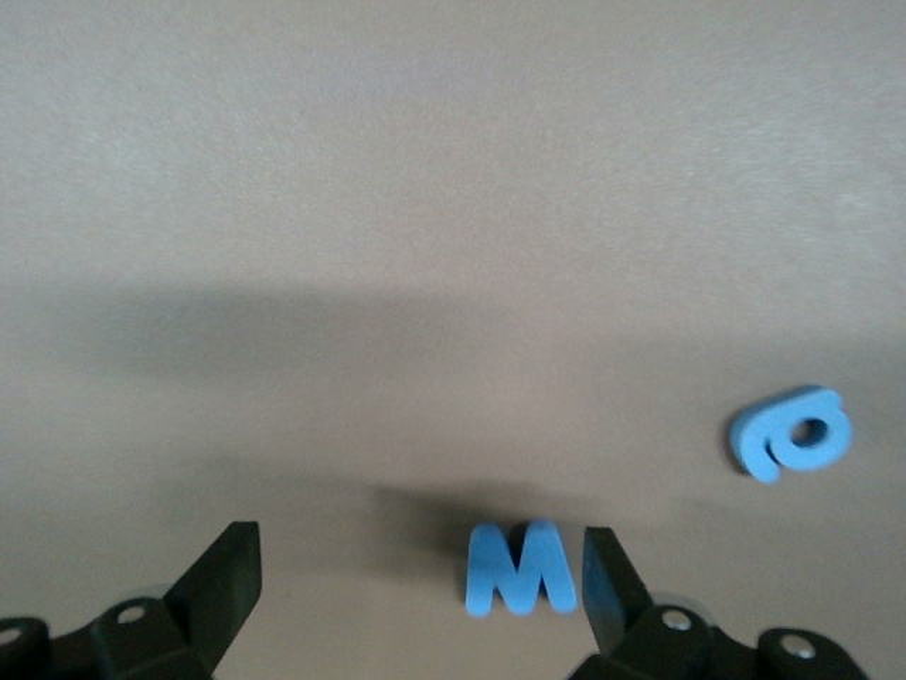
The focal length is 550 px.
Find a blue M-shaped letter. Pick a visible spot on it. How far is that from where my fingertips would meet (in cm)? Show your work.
Where the fingertips would meet: pixel (423, 553), depth ≈ 16.4 cm
Blue M-shaped letter: pixel (523, 568), depth ≈ 18.6 cm
Forward = object depth - fingertip depth = 18.6 - 16.4 = 2.2 cm
Right of the fingertips ≈ 3.3 cm
Down from the fingertips ≈ 1.4 cm
Distance = √(forward² + right² + down²) = √(2.2² + 3.3² + 1.4²) = 4.2 cm
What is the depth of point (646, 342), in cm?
17.7
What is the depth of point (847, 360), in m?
0.172
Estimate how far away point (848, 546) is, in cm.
18.2
